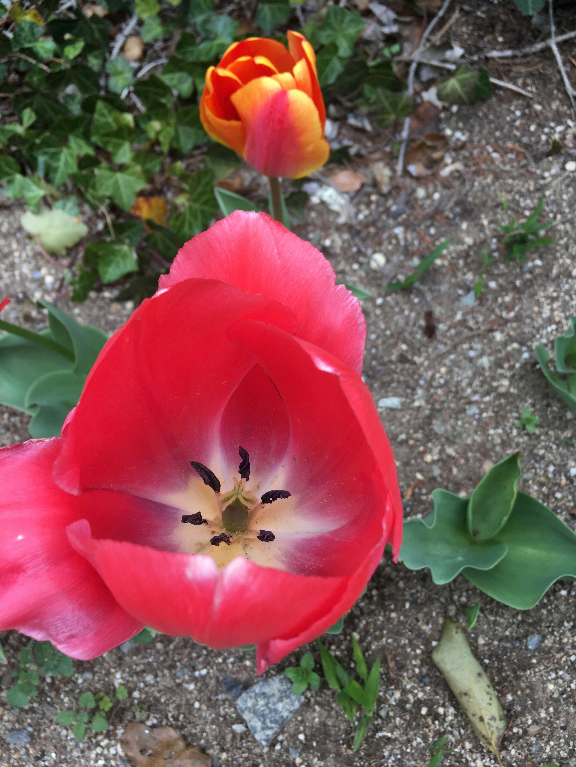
Query: How wide is the open tulip bloom at <267, 105>, for grasping purposes?
Result: ~2.0 inches
Query: Say which is more distant from the camera: the pink petal at <278, 279> or the tulip petal at <211, 593>.
Result: the pink petal
